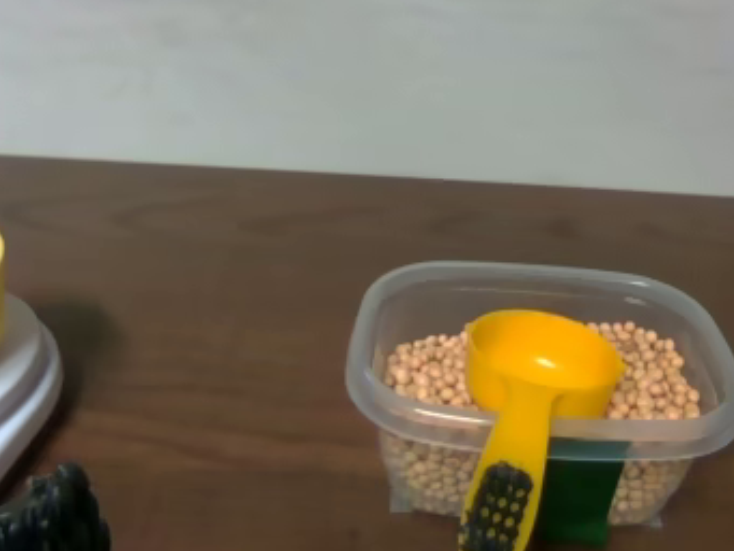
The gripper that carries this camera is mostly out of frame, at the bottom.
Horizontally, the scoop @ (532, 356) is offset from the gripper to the right.
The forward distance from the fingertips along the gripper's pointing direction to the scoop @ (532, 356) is twenty centimetres.
